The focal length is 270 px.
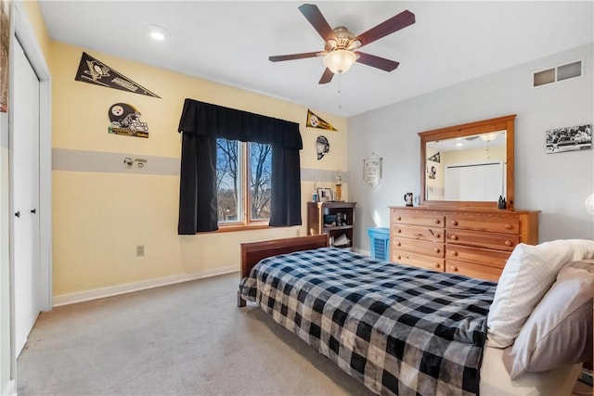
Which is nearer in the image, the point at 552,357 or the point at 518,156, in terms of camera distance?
the point at 552,357

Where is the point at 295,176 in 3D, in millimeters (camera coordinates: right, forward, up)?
(-22, 4289, 339)

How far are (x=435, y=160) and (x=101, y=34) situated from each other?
4.14 metres

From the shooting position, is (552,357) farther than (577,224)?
No

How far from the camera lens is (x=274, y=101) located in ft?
13.6

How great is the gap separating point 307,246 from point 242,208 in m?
1.40

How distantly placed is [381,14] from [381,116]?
2436 mm

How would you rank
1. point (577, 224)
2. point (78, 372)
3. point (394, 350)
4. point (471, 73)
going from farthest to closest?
point (471, 73) → point (577, 224) → point (78, 372) → point (394, 350)

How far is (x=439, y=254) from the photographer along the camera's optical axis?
11.0ft

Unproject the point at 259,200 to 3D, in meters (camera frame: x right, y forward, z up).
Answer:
(-0.58, 4.16, -0.04)

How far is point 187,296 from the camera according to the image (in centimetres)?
286

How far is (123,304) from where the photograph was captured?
8.66ft

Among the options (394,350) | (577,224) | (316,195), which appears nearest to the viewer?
(394,350)

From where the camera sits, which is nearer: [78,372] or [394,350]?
[394,350]

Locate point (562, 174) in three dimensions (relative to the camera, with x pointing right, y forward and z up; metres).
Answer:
(2.76, 2.80, 0.24)

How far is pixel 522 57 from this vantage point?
9.62 feet

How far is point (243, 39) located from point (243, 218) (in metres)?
2.32

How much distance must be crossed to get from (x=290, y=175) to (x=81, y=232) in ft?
8.77

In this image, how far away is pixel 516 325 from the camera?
3.62 feet

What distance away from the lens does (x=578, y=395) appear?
1252 mm

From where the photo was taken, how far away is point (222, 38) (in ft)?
8.45

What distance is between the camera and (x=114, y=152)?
291cm

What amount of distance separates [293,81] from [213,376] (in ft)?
10.7
